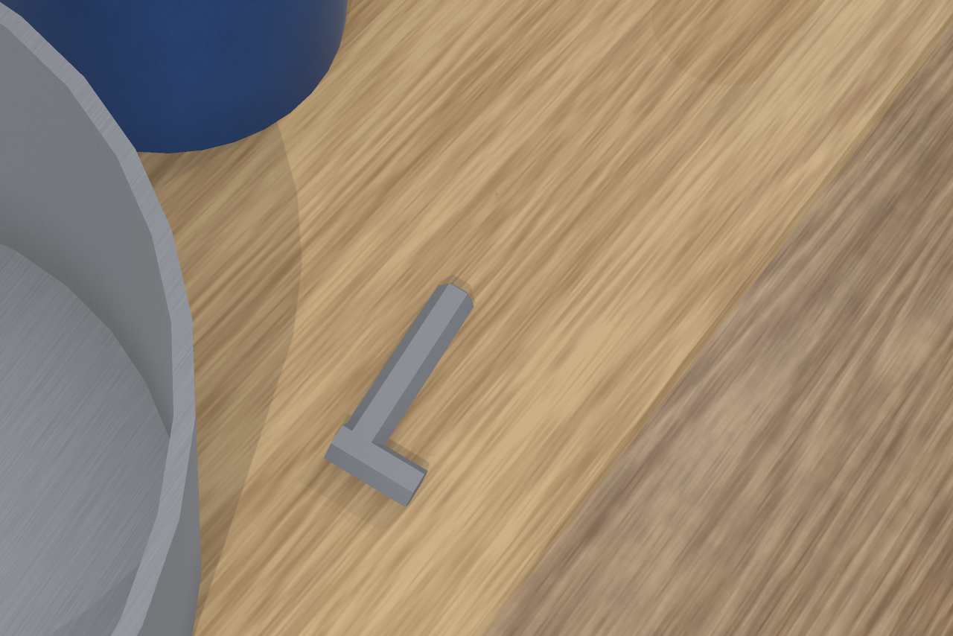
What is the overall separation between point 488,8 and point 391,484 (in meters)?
0.129

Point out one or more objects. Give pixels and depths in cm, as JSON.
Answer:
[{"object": "hex key", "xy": [396, 398], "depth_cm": 29.0}]

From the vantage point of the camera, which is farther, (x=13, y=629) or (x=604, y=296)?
(x=604, y=296)

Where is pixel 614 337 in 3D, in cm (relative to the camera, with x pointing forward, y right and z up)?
(31.2, 3.1, -0.4)

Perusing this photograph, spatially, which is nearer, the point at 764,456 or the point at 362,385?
the point at 362,385

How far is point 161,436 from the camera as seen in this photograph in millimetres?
283

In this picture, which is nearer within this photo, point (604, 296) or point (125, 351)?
point (125, 351)

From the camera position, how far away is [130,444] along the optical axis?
28.1 centimetres

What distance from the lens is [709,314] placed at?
31.8 centimetres

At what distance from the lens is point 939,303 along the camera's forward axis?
55.10 inches

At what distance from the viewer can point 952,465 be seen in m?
1.328

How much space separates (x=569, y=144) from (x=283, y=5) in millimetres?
82

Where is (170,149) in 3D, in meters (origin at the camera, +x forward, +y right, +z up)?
(0.313, -0.070, 0.039)

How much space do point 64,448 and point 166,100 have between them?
7.7 centimetres

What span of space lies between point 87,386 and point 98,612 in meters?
0.047

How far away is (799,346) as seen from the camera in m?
1.356

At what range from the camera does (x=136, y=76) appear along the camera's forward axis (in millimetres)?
286

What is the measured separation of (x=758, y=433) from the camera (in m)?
1.311
